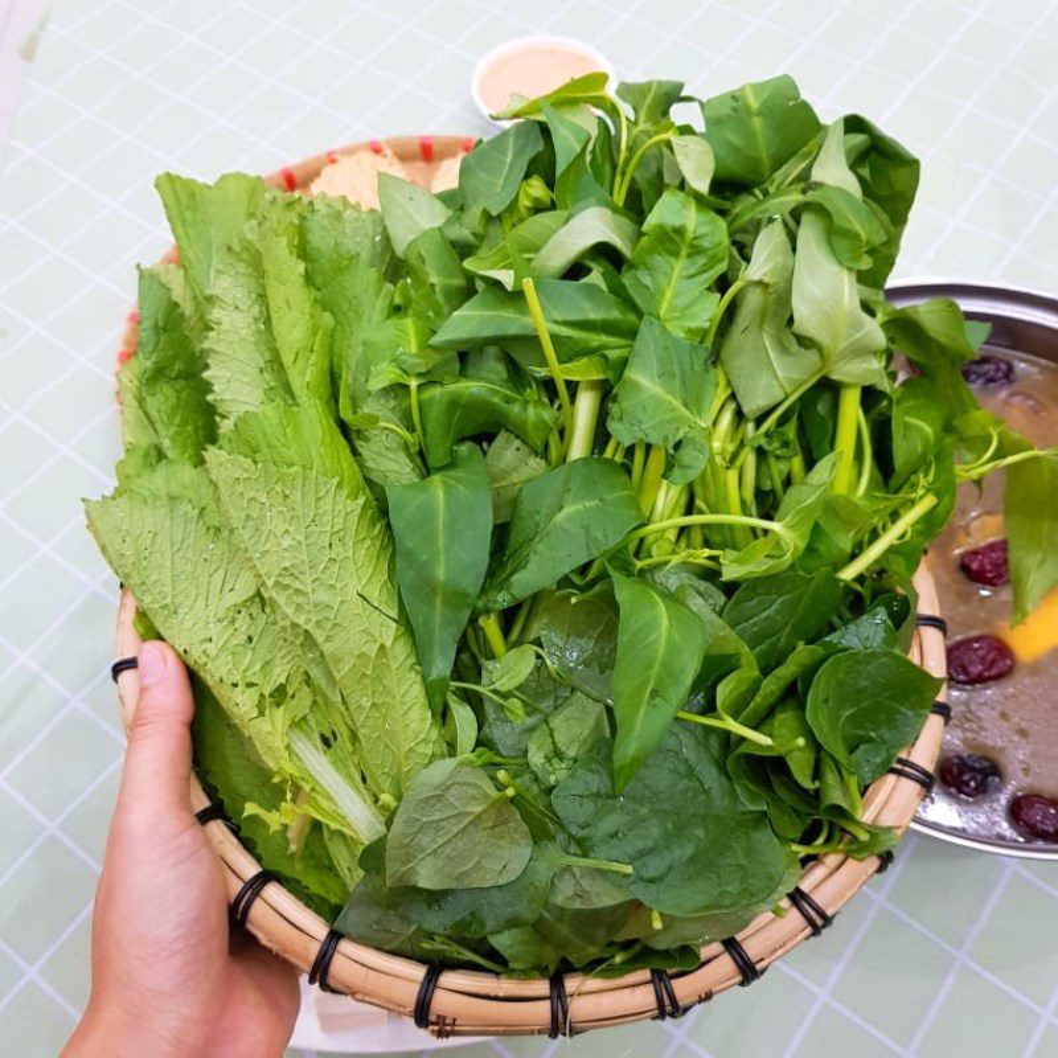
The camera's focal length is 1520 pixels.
i need the depth for the white ceramic dish at [532, 45]
Answer:
855 millimeters.
Report the longest visible dimension of the white ceramic dish at [532, 45].
Answer:
It measures roughly 72 millimeters.
